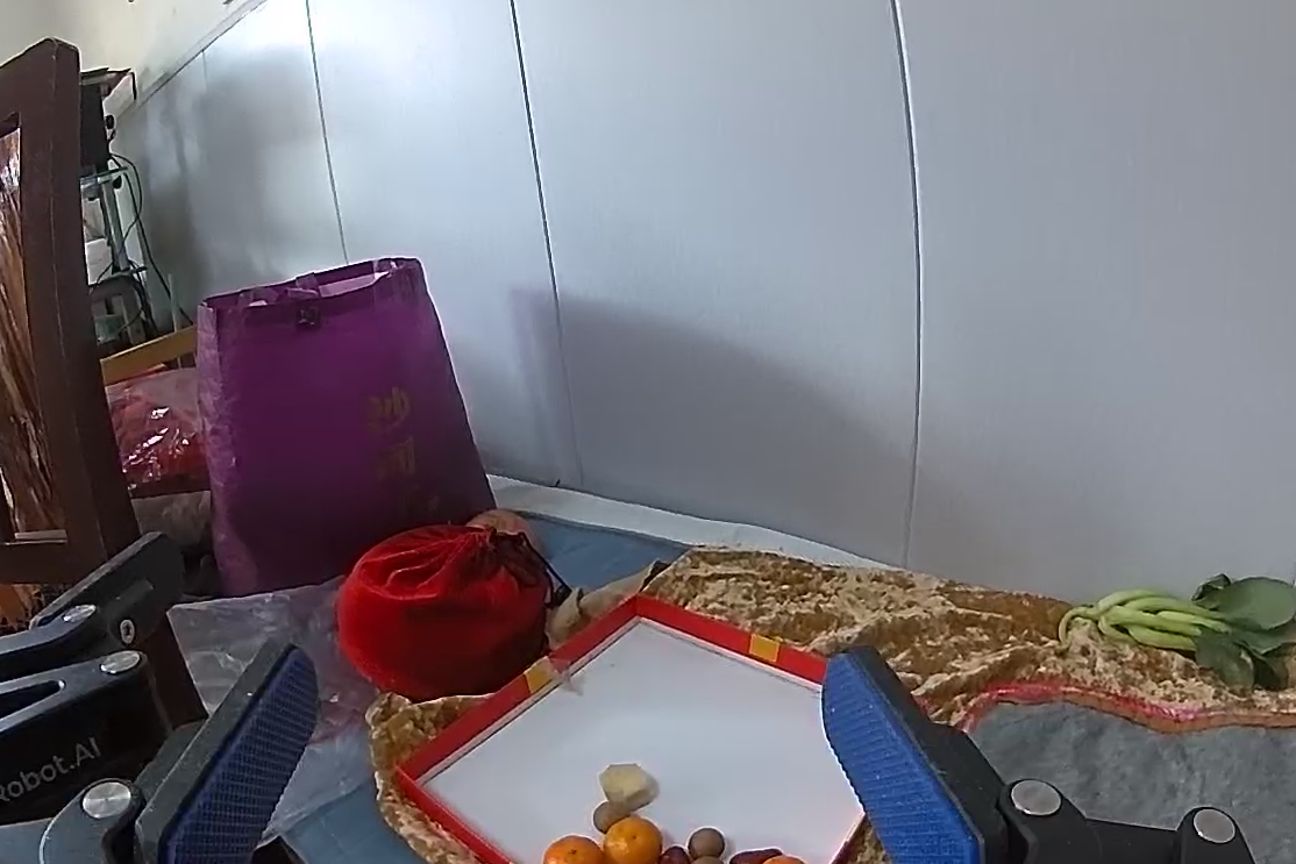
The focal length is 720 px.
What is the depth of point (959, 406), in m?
0.537
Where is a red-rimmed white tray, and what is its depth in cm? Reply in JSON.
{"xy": [711, 707], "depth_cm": 50.2}
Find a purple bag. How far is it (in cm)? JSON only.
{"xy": [336, 428], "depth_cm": 59.3}
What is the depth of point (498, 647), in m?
0.533
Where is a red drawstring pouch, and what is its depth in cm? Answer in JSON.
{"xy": [446, 607], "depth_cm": 53.0}
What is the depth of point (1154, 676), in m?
0.408
